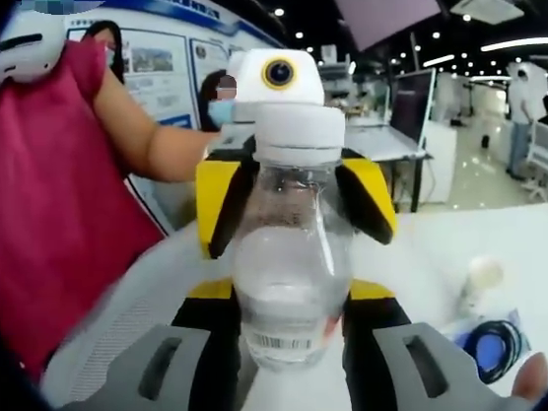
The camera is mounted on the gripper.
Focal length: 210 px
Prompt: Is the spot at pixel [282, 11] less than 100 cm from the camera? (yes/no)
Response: no

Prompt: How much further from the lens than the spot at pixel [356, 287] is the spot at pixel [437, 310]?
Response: 13.5 cm

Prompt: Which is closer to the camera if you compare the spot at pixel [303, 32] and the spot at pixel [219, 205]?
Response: the spot at pixel [219, 205]

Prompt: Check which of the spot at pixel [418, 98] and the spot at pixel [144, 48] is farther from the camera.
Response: the spot at pixel [144, 48]

